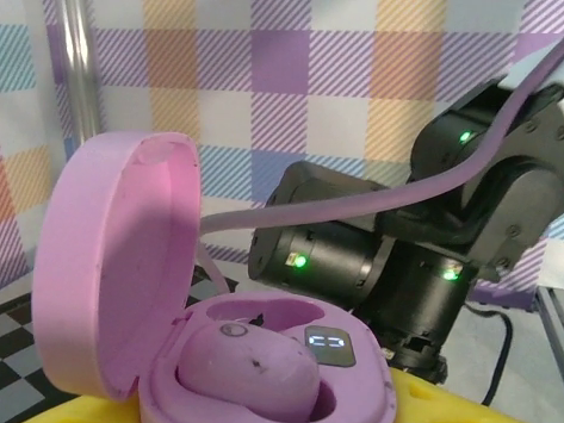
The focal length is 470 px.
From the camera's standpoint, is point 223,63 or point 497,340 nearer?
point 497,340

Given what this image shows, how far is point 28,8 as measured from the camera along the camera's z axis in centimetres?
67.3

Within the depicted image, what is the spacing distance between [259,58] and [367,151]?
210mm

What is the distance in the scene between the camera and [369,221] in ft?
0.788

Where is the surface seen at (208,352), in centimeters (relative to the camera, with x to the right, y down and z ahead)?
(-1.1, 2.0, 6.6)

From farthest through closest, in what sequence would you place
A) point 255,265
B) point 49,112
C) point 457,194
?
point 49,112, point 255,265, point 457,194

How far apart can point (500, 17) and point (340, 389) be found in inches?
25.44

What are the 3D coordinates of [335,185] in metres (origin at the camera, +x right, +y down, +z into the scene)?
(0.027, -0.013, 0.236)

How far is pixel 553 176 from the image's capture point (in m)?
0.215

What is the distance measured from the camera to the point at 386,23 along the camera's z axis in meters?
0.631

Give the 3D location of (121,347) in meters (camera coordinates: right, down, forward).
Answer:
(-0.026, 0.022, 0.074)

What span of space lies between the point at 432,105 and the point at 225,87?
304 millimetres

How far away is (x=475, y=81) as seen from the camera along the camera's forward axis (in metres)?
0.625

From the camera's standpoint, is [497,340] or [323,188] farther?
[497,340]

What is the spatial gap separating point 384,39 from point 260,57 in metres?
0.178

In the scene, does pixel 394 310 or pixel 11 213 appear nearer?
pixel 394 310

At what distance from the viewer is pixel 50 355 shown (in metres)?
0.056

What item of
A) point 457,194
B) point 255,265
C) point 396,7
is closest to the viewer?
point 457,194

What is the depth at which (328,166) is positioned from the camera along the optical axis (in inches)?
28.31

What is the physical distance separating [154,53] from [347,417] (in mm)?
761

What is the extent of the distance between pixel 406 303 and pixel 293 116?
493mm

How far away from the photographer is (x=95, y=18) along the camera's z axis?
2.436 feet

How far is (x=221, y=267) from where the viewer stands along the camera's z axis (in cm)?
71.5
